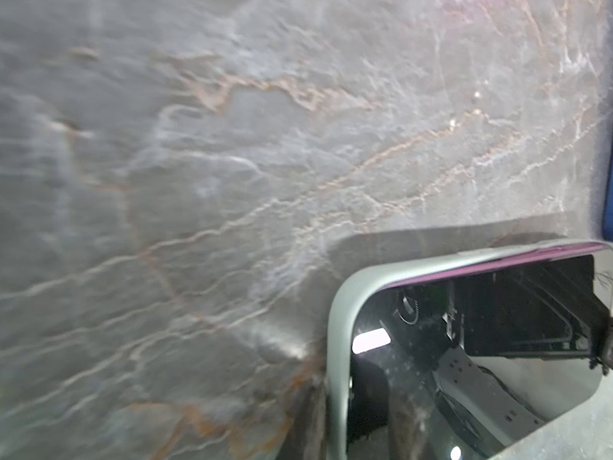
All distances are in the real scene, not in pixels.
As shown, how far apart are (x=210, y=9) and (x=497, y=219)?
0.12 metres

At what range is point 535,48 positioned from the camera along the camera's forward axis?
0.12m

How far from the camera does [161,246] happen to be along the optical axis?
0.08m

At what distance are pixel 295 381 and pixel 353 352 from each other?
0.02 m

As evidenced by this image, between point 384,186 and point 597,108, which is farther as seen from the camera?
point 597,108

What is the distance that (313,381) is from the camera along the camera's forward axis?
100 mm

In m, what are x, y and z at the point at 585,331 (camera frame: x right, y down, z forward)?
(0.129, 0.044, 0.143)

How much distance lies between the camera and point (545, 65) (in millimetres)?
126

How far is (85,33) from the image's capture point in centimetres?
6.7

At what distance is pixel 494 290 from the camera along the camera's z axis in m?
0.12

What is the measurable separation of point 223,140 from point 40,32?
0.111 ft

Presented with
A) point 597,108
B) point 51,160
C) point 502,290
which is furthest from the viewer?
point 597,108

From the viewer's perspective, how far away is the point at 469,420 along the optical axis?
118 mm

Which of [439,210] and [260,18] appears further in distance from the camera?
[439,210]

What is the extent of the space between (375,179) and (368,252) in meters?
0.02

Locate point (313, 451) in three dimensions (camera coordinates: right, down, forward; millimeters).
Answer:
(2, 42, 73)

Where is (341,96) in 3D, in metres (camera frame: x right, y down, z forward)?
(0.010, -0.034, 0.090)

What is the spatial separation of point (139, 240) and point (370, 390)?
7.0 cm

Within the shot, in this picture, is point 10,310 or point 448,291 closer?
point 10,310

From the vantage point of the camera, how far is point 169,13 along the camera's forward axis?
2.82 inches

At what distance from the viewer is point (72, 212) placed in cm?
7.1

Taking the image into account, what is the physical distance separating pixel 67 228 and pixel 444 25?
112 millimetres

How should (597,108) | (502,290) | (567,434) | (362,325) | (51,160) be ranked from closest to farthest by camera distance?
(51,160)
(362,325)
(502,290)
(597,108)
(567,434)
